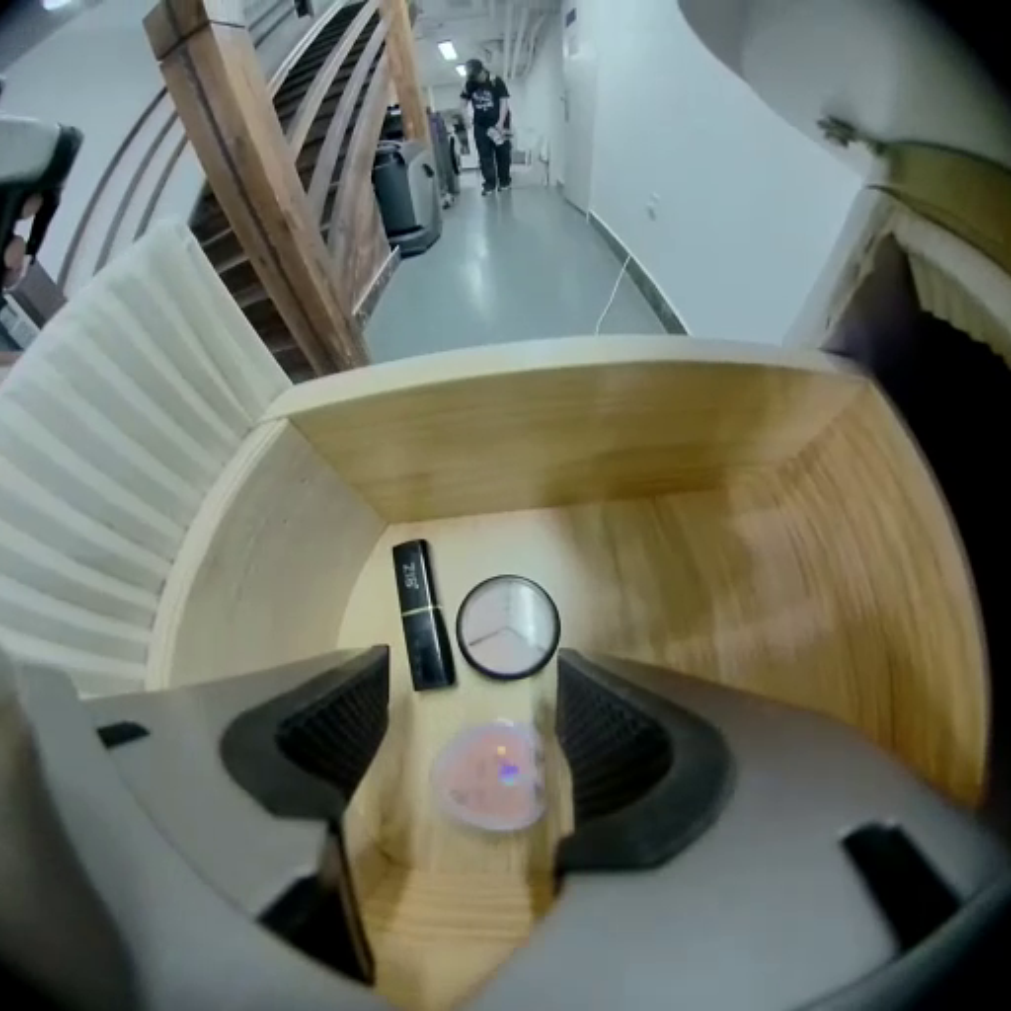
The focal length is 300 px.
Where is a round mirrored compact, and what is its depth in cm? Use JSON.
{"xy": [506, 624], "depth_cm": 14.0}
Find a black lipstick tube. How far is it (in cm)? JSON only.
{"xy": [415, 613], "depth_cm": 14.6}
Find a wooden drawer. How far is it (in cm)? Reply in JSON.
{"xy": [626, 435], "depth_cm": 11.7}
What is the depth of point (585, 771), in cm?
6.8
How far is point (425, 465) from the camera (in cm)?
13.2
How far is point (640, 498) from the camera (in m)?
0.171
